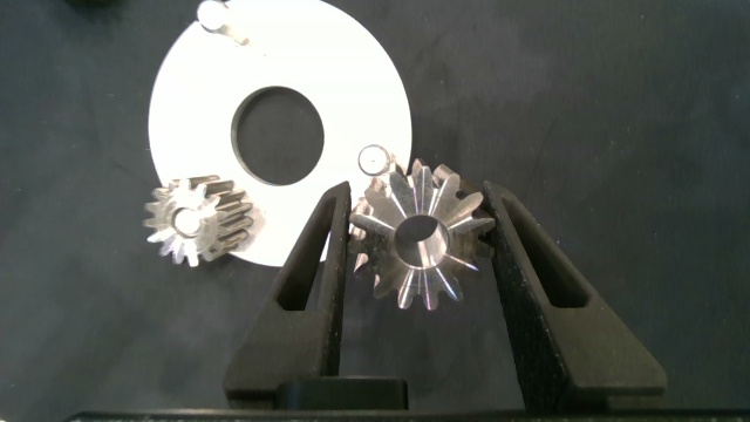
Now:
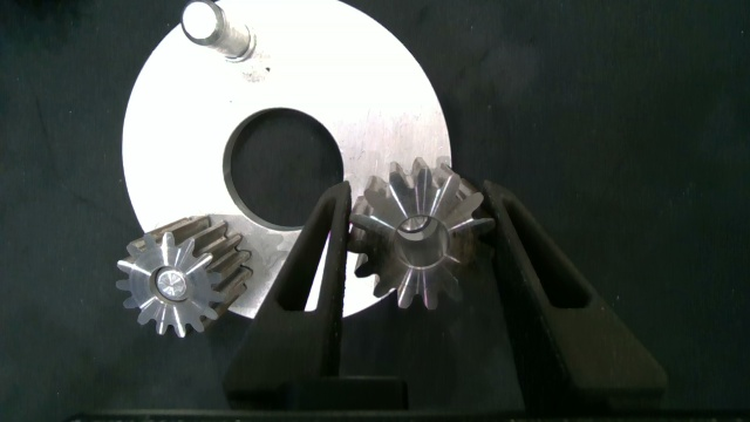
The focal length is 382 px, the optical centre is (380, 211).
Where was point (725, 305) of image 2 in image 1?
[649, 247]
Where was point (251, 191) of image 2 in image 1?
[252, 156]
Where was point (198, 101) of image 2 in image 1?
[211, 82]
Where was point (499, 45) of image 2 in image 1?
[448, 32]
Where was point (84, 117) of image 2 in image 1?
[122, 99]
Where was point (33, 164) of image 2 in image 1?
[81, 138]
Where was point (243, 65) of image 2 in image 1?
[246, 50]
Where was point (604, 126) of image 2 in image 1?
[536, 95]
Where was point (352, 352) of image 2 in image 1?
hidden
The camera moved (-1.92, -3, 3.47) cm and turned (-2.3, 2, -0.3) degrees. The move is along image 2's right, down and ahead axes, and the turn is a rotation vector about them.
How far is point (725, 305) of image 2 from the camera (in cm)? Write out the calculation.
In image 1: (649, 247)
Lens distortion: small
With the camera's turn undone = (649, 247) rotated by (2.3, -2, 0.3) degrees = (629, 232)
Shift in x = 629 - 725 = -96 px
Pixels from centre = 629 - 380 = 249 px
Depth = (focal length × move right - pixels from centre × move ahead) / shift = (382 × (-1.92) - 249 × 3.47) / (-96) = (-733.44 - 864.03) / (-96) = -1597.47 / (-96) = 16.6 cm
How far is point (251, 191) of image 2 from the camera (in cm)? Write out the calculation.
In image 1: (252, 156)
Lens distortion: small
With the camera's turn undone = (252, 156) rotated by (2.3, -2, 0.3) degrees = (236, 139)
Shift in y = 139 - 191 = -52 px
Pixels from centre = 139 - 211 = -72 px
Depth = (focal length × move down - pixels from centre × move ahead) / shift = (382 × (-3) - (-72) × 3.47) / (-52) = (-1146 - (-249.84)) / (-52) = -896.16 / (-52) = 17.2 cm
